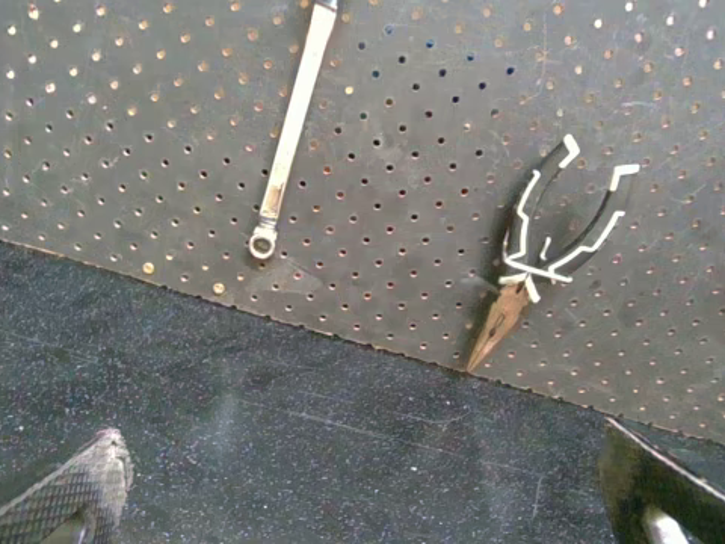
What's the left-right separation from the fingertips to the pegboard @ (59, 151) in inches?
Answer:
8.4 in to the left
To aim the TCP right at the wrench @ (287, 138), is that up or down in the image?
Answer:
up
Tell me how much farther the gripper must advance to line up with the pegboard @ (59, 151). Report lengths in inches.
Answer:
9.8 in
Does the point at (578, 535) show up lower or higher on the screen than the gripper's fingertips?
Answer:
lower
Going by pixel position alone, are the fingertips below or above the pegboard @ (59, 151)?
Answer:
below
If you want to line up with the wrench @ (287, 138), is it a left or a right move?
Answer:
left
